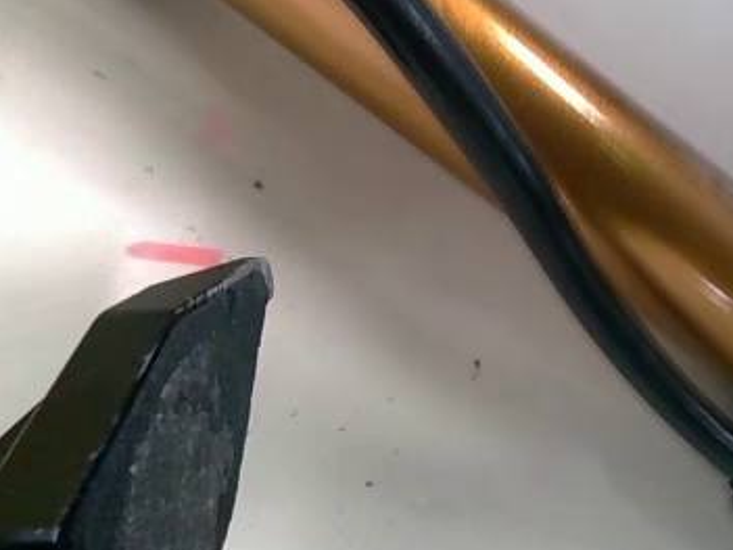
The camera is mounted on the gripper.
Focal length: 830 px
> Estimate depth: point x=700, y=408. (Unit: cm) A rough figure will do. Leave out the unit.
13
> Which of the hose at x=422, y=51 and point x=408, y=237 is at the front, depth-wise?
hose at x=422, y=51
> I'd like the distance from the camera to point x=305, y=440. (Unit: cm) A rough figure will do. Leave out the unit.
12
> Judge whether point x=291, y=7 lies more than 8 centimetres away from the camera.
Yes.
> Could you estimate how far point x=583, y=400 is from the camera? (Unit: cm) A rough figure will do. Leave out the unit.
13
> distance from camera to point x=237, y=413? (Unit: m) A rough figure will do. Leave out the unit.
0.09
